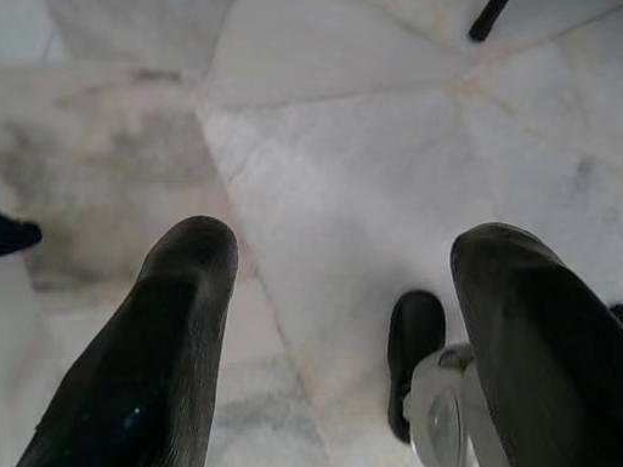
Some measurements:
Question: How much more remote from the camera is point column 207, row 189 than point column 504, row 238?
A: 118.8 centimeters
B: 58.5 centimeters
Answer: B: 58.5 centimeters

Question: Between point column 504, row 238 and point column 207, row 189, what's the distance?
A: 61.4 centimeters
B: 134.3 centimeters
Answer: A: 61.4 centimeters

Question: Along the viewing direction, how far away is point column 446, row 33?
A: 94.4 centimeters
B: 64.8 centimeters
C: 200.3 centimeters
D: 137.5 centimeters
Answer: B: 64.8 centimeters

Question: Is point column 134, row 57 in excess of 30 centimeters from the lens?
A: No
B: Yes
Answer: B: Yes

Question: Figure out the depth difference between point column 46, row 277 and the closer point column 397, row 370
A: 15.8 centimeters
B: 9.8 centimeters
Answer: B: 9.8 centimeters

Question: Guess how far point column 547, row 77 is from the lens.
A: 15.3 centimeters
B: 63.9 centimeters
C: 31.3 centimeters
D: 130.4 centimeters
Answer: B: 63.9 centimeters

